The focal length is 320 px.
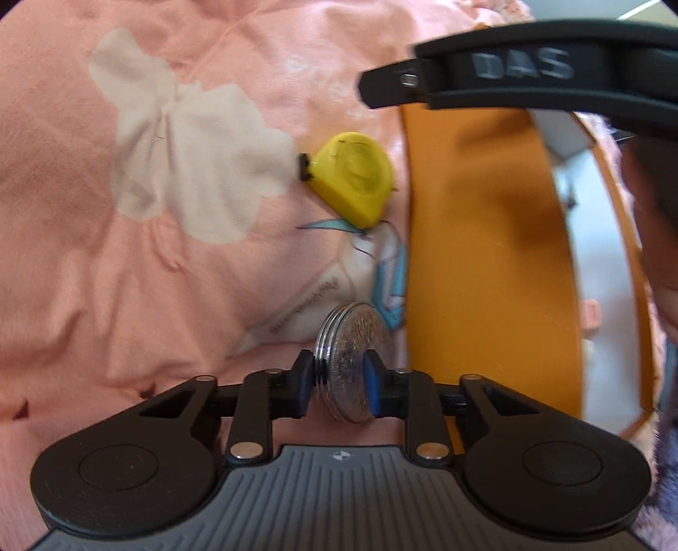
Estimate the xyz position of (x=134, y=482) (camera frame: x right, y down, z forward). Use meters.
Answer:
(-0.039, 0.039, 0.042)

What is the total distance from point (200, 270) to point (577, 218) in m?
0.360

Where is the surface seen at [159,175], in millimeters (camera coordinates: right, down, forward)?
(-97, -58, 143)

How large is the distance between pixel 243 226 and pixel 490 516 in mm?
155

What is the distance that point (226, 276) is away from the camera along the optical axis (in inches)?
5.81

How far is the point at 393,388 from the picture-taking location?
101 mm

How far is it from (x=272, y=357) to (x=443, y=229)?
121 millimetres

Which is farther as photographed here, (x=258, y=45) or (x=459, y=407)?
(x=258, y=45)

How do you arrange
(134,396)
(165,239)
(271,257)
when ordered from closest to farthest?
(134,396), (165,239), (271,257)

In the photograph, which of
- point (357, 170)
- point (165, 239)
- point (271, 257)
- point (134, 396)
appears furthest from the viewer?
point (357, 170)

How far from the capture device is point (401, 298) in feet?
0.665

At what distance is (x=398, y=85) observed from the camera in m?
0.100

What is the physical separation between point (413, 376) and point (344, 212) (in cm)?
11.3

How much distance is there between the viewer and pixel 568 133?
27.1 centimetres

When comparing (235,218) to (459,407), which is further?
(235,218)

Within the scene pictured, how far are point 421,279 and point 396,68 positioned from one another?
124 millimetres

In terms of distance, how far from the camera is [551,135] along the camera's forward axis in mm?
281

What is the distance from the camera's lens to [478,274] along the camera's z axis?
0.148 m

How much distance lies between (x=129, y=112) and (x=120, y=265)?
0.077 meters

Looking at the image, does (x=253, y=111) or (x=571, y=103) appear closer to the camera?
(x=571, y=103)

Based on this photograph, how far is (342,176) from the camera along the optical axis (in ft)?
0.582

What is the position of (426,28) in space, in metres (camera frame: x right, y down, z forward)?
(0.095, -0.277, 0.251)

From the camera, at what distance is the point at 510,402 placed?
7.8cm
